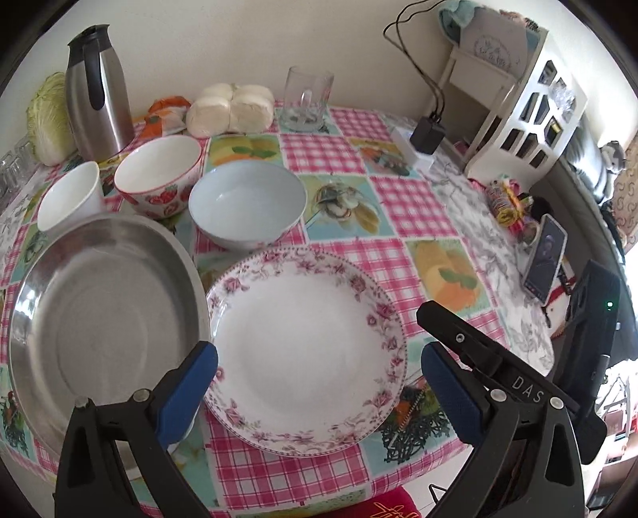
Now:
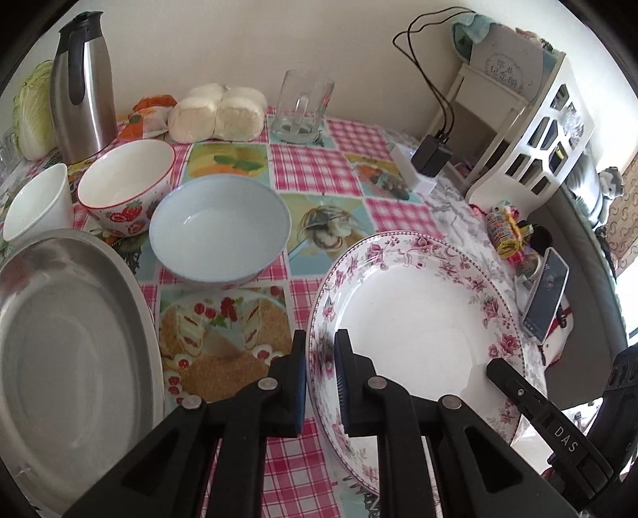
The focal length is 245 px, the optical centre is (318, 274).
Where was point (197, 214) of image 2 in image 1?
[226, 193]
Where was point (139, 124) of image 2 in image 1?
[158, 124]
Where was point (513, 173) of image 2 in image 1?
[509, 148]
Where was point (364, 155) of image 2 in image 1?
[366, 138]
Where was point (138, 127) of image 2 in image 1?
[157, 126]
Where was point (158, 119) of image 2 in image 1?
[175, 118]
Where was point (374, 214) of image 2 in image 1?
[377, 189]
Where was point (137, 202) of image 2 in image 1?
[173, 186]
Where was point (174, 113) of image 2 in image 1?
[192, 112]
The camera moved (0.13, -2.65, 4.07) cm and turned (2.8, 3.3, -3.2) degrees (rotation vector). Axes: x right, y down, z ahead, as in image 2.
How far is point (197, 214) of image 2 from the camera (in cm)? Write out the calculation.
Match in image 1: (226, 193)
Lens distortion: too large to triangulate
Depth ≈ 19.9 cm
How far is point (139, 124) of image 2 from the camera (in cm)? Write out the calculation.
Match in image 1: (158, 124)
Lens distortion: too large to triangulate
Depth ≈ 24.9 cm
